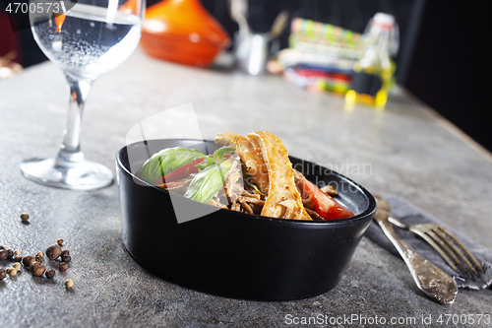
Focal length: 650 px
Q1. From the camera's point of view, is the metal fork near 444,245 or the breaded chicken piece near 278,178 farther away?
A1. the metal fork

Q2. Compute the depth of the tomato slice near 324,202 in camera coordinates. (in centimetres) Round it.
A2. 42 cm

